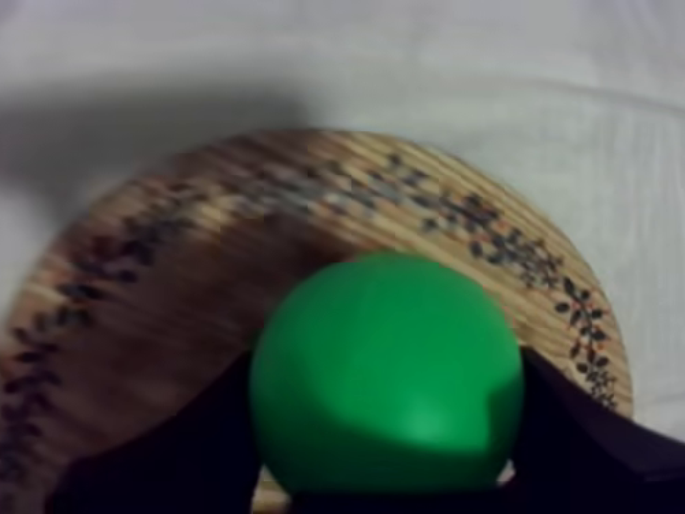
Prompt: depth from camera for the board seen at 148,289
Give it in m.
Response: About 0.197 metres from the camera.

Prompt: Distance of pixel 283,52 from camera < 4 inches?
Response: no

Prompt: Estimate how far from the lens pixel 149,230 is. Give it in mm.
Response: 195 millimetres or so.

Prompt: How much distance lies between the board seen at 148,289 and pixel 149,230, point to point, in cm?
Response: Roughly 2.3 centimetres.

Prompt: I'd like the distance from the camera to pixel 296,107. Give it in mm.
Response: Approximately 216 millimetres.

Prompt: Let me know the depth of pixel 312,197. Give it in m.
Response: It's about 0.209 metres away.

